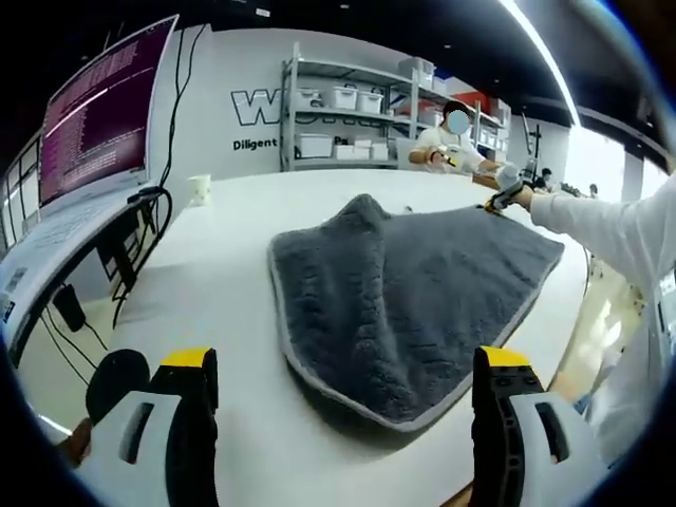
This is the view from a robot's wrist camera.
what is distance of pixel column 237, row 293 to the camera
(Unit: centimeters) Roughly 23.4 cm.
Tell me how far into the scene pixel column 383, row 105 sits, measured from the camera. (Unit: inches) Roughly 103.7 in.
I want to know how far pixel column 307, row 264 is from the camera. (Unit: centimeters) Roughly 27.7 cm.
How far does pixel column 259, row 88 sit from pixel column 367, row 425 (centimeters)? Roughly 302.9 cm.
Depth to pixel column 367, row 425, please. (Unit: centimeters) Roughly 11.7 cm.
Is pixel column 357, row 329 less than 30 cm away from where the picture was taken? Yes.
